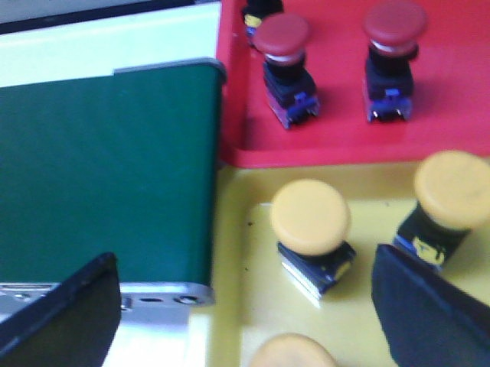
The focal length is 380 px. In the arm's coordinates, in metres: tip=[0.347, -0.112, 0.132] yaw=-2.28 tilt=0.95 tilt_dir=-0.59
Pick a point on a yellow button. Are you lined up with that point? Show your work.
Yellow button: pixel (310, 214)
Going straight down, the gripper lands at: (290, 346)
Offset right in the image ≈ 0.020 m
Offset up in the image ≈ 0.044 m
Image right, in the arm's axes = (cos(yaw), sin(yaw)) = (cos(-2.28), sin(-2.28)) = (-0.651, -0.759)
Image up, in the arm's axes = (-sin(yaw), cos(yaw)) = (0.759, -0.651)
Move = offset right * image right + offset up * image up = 0.020 * (-0.651, -0.759) + 0.044 * (0.759, -0.651) = (0.020, -0.044) m
Goal = tip + move = (0.347, -0.112) + (0.020, -0.044) = (0.367, -0.156) m
Distance to move = sqrt(0.020^2 + (-0.044)^2) = 0.048 m
Lined up (within 0.02 m)? 0.048 >= 0.02, so no
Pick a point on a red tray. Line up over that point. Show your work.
Red tray: pixel (452, 68)
Going straight down, the gripper lands at: (290, 346)
Offset right in the image ≈ 0.146 m
Offset up in the image ≈ 0.199 m
Image right, in the arm's axes = (cos(yaw), sin(yaw)) = (cos(-2.28), sin(-2.28)) = (-0.651, -0.759)
Image up, in the arm's axes = (-sin(yaw), cos(yaw)) = (0.759, -0.651)
Move = offset right * image right + offset up * image up = 0.146 * (-0.651, -0.759) + 0.199 * (0.759, -0.651) = (0.056, -0.240) m
Goal = tip + move = (0.347, -0.112) + (0.056, -0.240) = (0.403, -0.352) m
Distance to move = sqrt(0.056^2 + (-0.240)^2) = 0.246 m
Already lined up (within 0.02 m)? 0.246 >= 0.02, so no
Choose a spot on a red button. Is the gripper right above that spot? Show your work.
Red button: pixel (283, 34)
Going straight down, the gripper lands at: (290, 346)
Offset right in the image ≈ 0.018 m
Offset up in the image ≈ 0.175 m
Image right, in the arm's axes = (cos(yaw), sin(yaw)) = (cos(-2.28), sin(-2.28)) = (-0.651, -0.759)
Image up, in the arm's axes = (-sin(yaw), cos(yaw)) = (0.759, -0.651)
Move = offset right * image right + offset up * image up = 0.018 * (-0.651, -0.759) + 0.175 * (0.759, -0.651) = (0.121, -0.128) m
Goal = tip + move = (0.347, -0.112) + (0.121, -0.128) = (0.468, -0.240) m
Distance to move = sqrt(0.121^2 + (-0.128)^2) = 0.176 m
Lined up (within 0.02 m)? 0.176 >= 0.02, so no
